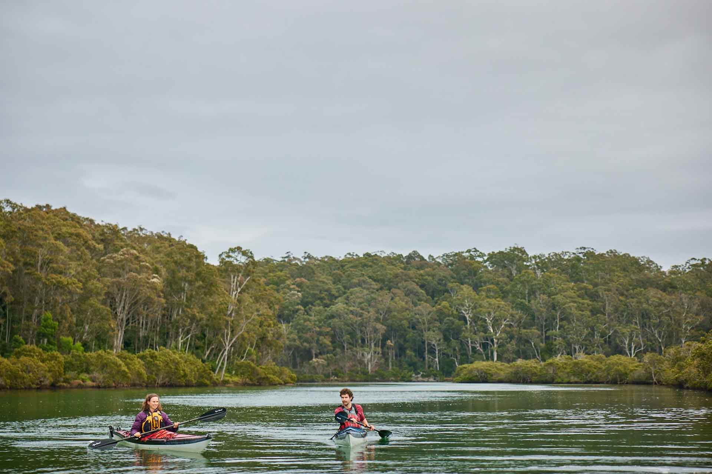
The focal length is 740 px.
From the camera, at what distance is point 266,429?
990 inches

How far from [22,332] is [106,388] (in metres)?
8.52

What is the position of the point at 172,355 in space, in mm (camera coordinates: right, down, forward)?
(-17299, 11155, 69625)

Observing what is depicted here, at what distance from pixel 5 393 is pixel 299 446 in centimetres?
3556

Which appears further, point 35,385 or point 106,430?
point 35,385

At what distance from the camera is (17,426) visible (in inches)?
984

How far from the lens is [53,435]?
73.3ft

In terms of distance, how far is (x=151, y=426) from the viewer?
18969 mm

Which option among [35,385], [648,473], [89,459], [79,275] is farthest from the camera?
[79,275]

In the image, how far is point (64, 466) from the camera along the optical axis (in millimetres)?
15945

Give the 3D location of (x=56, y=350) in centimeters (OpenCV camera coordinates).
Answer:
(-2524, 959, 6241)

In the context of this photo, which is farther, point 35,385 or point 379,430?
point 35,385

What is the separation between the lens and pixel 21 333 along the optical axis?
62.6 metres

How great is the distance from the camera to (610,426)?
2416cm

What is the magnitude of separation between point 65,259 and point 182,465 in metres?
52.9

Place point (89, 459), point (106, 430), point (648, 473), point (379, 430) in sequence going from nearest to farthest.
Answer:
point (648, 473) → point (89, 459) → point (379, 430) → point (106, 430)

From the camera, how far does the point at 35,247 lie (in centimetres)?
6209

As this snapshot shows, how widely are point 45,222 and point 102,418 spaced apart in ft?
130

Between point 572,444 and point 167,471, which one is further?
point 572,444

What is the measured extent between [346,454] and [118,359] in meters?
48.5

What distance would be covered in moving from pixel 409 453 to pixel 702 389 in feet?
132

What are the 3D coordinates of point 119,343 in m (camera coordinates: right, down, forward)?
(-23.03, 10.37, 71.94)

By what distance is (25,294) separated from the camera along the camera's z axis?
62.5 m
